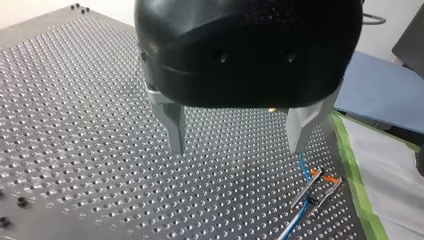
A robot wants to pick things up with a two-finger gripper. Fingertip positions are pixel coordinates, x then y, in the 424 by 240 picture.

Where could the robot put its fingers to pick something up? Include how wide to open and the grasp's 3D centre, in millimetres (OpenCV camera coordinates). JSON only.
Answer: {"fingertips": [[294, 185], [338, 198]], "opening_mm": 55, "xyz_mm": [111, 69, 335]}

